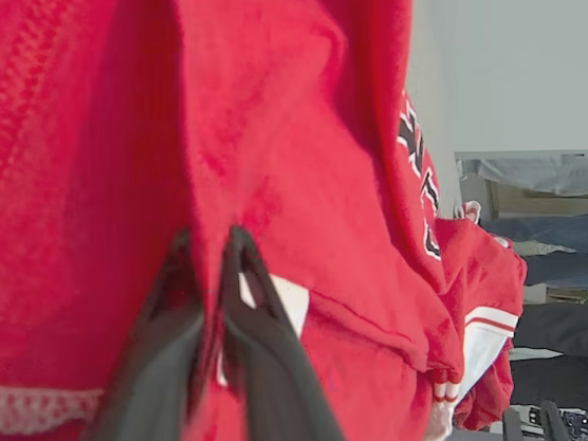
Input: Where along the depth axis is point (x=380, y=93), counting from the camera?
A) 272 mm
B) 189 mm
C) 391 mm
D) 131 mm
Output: B
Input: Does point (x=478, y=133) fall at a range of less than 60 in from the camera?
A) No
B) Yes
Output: B
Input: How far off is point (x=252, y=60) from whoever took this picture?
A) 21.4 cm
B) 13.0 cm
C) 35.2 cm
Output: B
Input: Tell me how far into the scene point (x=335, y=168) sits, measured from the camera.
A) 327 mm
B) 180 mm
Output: B
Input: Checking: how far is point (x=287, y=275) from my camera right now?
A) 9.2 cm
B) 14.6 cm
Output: B
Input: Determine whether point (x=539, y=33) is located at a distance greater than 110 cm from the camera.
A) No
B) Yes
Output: A
